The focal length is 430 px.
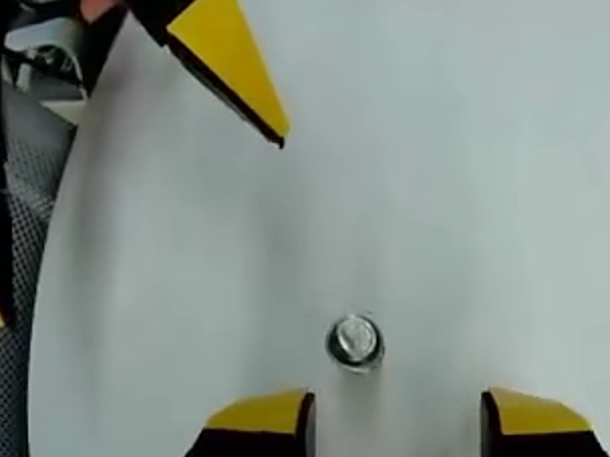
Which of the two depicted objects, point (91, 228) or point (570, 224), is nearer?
point (570, 224)

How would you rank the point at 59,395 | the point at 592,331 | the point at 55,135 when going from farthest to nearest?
the point at 55,135 → the point at 59,395 → the point at 592,331

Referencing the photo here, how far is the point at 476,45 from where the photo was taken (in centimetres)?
20.3

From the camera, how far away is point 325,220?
183 millimetres

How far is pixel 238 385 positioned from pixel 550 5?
0.276 meters

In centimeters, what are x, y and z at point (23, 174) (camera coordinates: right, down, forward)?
(-16.3, -2.8, 20.3)

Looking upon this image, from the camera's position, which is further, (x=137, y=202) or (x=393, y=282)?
(x=137, y=202)

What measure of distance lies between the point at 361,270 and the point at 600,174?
4.97 inches

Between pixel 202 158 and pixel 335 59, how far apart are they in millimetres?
86

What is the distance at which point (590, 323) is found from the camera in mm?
148

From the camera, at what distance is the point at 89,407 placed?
0.171 m

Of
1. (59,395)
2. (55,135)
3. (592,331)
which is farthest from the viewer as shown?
(55,135)

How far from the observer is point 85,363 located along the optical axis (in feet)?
0.585

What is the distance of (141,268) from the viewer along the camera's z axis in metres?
0.190

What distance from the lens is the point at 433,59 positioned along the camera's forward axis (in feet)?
0.669

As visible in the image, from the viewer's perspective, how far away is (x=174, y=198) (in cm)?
19.9

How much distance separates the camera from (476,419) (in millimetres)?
145

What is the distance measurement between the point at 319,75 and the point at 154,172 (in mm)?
98

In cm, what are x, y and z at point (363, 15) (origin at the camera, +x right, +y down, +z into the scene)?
(3.0, -12.3, 22.2)

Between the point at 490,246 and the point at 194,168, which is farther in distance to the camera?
the point at 194,168

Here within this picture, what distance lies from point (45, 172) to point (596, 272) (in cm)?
29.2

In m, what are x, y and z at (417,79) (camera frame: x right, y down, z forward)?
(0.055, -0.076, 0.201)

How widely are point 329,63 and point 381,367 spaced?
0.498ft
